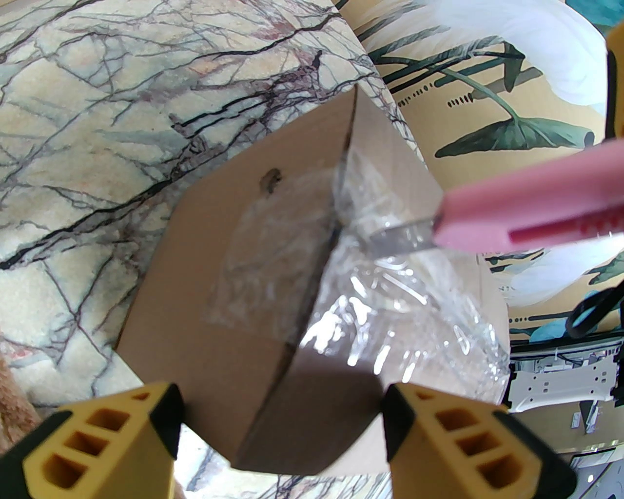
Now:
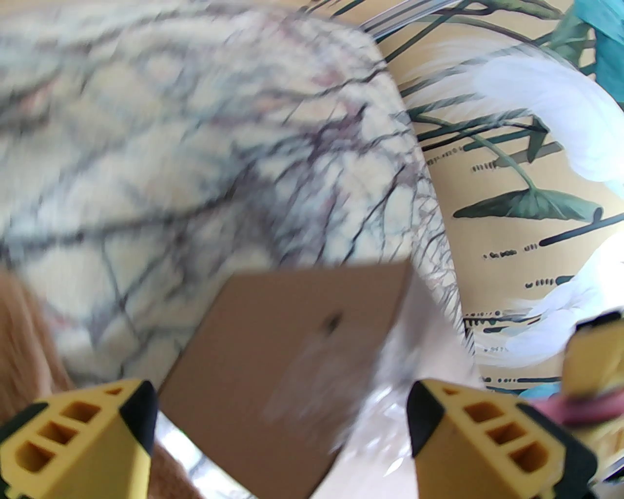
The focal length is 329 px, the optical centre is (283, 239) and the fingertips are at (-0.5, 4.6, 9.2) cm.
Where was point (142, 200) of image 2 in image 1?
[78, 203]
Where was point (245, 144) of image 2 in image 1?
[185, 115]
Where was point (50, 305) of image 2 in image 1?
[7, 337]
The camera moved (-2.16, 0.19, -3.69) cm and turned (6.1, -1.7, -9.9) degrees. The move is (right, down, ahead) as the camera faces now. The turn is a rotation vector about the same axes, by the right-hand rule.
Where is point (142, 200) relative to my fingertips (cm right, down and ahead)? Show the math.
Match in image 1: (78, 203)
Lens distortion: too large to triangulate
Depth by eye ≈ 23.1 cm
Right of the camera ≈ -10.7 cm
Down from the camera ≈ -3.0 cm
From the fingertips = (right, down, depth) − fingertips = (-10.7, -3.0, 23.1) − (-0.5, 4.6, 9.2) = (-10.2, -7.6, 13.9) cm
Would the fingertips close on that exact spot? no
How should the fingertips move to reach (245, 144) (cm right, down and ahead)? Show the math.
Match in image 1: (185, 115)
Lens distortion: too large to triangulate
Depth by eye ≈ 30.1 cm
Right of the camera ≈ -3.6 cm
Down from the camera ≈ -9.0 cm
From the fingertips = (right, down, depth) − fingertips = (-3.6, -9.0, 30.1) − (-0.5, 4.6, 9.2) = (-3.1, -13.6, 20.9) cm
Would the fingertips close on that exact spot? no
